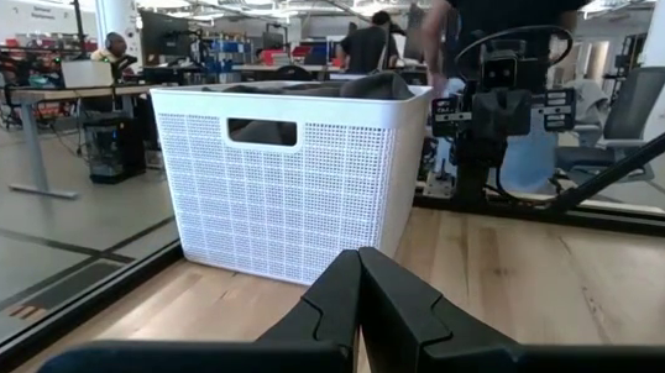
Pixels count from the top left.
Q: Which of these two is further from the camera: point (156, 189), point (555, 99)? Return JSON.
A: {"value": "point (156, 189)"}
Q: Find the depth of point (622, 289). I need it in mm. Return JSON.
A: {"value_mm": 478}
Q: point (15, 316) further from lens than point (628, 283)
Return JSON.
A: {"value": true}
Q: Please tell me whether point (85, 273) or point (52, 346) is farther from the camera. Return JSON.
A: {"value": "point (85, 273)"}
